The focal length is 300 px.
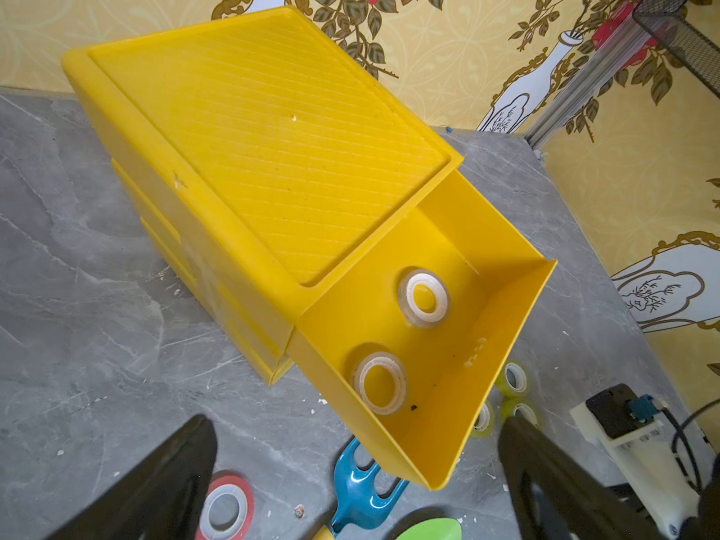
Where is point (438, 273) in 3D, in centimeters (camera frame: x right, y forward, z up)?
(7.2, 28.0, -0.2)

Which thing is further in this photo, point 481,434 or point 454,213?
point 481,434

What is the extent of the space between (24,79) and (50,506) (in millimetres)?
501

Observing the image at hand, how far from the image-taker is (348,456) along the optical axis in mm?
326

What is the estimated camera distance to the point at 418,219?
29.7cm

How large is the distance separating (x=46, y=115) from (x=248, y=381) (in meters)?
0.430

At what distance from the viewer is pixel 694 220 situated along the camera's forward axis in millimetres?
545

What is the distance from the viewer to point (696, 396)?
567 millimetres

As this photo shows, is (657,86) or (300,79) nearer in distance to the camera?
(300,79)

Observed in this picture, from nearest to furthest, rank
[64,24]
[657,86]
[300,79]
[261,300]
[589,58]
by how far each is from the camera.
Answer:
[261,300], [300,79], [64,24], [657,86], [589,58]

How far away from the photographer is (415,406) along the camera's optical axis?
22.2 cm

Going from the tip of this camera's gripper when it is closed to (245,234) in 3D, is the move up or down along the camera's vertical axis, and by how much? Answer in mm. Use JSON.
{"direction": "up", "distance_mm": 66}

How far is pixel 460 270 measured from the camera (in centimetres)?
29.0

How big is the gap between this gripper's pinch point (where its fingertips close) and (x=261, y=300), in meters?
0.087

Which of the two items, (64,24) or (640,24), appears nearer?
(64,24)

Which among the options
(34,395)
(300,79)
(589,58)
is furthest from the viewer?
(589,58)

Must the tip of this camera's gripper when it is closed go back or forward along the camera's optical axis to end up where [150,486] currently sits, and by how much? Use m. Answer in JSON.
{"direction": "back", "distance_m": 0.025}

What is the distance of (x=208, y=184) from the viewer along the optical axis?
0.164 meters

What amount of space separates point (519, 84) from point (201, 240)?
727mm

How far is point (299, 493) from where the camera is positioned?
0.305 meters

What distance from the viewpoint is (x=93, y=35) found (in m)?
0.382

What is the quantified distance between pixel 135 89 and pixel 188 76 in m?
0.033

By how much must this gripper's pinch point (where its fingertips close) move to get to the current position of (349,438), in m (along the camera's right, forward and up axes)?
(-0.010, 0.243, -0.128)

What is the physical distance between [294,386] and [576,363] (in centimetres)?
43.9

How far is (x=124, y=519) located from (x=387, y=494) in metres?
0.326

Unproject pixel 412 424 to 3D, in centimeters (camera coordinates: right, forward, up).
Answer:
(3.7, 21.5, -10.1)

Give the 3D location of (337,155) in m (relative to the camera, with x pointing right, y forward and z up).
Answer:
(-0.016, 0.207, 0.074)
